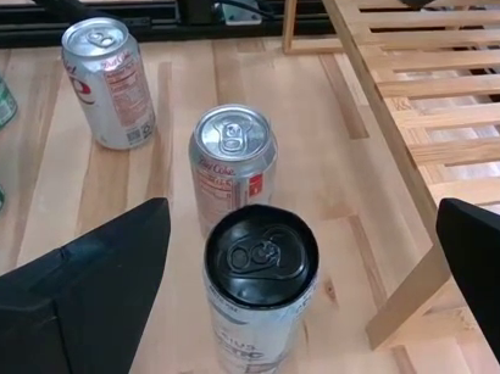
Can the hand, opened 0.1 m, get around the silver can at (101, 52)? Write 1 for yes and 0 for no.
1
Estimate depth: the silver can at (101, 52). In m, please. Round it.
It's about 0.33 m away.
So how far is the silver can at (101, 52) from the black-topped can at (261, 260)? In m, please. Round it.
approx 0.24 m
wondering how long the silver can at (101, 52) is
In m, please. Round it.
0.13 m end to end.
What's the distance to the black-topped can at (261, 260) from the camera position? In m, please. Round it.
The black-topped can at (261, 260) sits about 0.19 m away.
